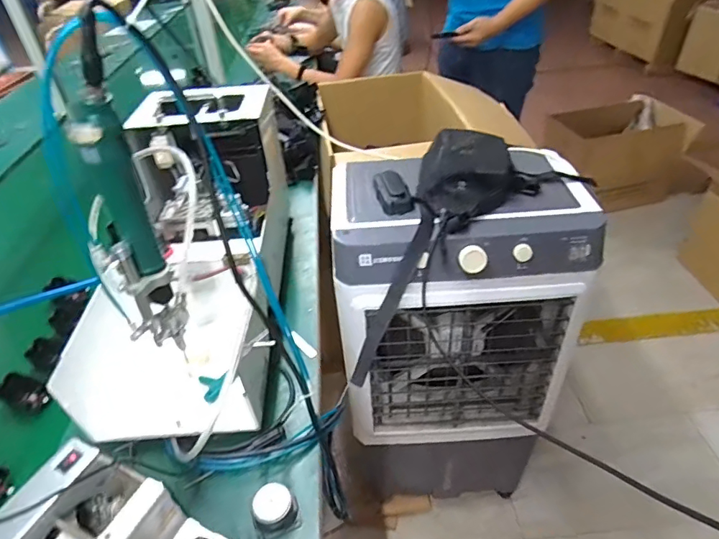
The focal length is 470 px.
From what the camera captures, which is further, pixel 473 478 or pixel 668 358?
pixel 668 358

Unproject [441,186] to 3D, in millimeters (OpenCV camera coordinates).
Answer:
(121, -124, 699)

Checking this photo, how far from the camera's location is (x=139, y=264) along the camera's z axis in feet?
1.57

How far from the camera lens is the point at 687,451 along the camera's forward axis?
1.28 meters

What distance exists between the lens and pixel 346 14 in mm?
1451

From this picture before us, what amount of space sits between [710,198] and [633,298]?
42.8 centimetres

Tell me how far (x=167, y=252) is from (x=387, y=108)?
1002 millimetres

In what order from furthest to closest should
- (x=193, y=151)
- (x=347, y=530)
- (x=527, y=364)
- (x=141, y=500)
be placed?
(x=347, y=530) > (x=527, y=364) > (x=193, y=151) > (x=141, y=500)

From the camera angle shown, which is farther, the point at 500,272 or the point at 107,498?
the point at 500,272

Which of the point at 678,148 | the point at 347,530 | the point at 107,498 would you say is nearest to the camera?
the point at 107,498

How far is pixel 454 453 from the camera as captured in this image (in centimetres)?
118.8

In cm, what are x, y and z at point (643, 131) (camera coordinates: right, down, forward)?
(122.2, -59.3, 203.2)

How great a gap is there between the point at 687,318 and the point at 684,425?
41.7cm

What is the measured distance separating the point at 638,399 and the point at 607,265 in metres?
0.57

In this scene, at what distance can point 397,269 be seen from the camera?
2.260ft

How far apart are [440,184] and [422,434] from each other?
1.772ft

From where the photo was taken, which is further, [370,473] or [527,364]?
[370,473]

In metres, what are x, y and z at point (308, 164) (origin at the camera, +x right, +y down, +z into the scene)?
(-0.118, -0.243, 1.090)

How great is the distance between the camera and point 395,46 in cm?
145.3

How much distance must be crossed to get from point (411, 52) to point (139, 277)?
7.749 feet

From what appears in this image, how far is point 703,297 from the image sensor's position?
5.432 ft

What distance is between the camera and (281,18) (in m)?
1.90

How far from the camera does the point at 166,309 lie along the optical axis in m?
0.54
